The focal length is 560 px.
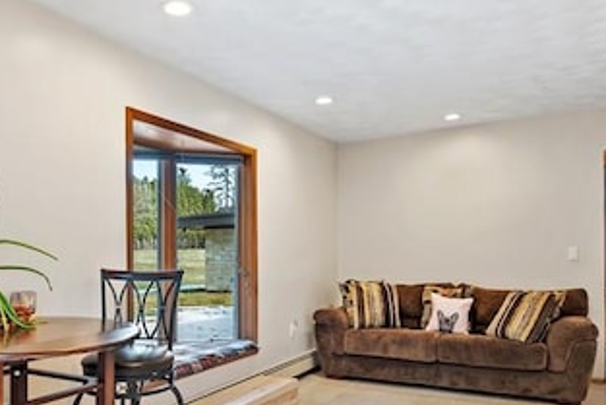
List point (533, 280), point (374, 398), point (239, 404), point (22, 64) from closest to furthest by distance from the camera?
point (22, 64) < point (239, 404) < point (374, 398) < point (533, 280)

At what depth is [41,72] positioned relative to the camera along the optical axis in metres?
2.84

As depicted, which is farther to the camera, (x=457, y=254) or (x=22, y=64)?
(x=457, y=254)

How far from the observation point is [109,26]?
10.3 feet

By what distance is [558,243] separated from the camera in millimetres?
5419

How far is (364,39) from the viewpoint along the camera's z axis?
137 inches

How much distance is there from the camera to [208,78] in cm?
411

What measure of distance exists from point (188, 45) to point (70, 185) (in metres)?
1.13

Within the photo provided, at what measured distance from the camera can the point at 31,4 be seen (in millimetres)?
2810

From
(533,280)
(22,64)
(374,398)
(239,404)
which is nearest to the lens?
(22,64)

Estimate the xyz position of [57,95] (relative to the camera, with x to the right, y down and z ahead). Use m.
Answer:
(-1.29, -0.55, 2.91)

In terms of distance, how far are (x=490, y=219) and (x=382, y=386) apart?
2.00 meters

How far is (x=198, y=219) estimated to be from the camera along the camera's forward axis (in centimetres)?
468

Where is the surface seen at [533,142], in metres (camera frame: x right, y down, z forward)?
(2.19, -0.55, 5.60)

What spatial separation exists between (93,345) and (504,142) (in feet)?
15.8

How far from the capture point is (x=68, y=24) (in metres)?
3.02

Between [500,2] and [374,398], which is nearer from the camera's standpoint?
[500,2]

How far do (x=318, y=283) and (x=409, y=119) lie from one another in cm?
188

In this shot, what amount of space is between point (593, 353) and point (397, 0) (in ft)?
10.4

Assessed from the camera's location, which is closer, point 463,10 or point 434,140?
point 463,10

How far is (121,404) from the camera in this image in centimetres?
297

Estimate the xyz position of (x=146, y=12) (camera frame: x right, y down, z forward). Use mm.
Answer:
(-827, -978, 2991)

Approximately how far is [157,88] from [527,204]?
3.72 metres
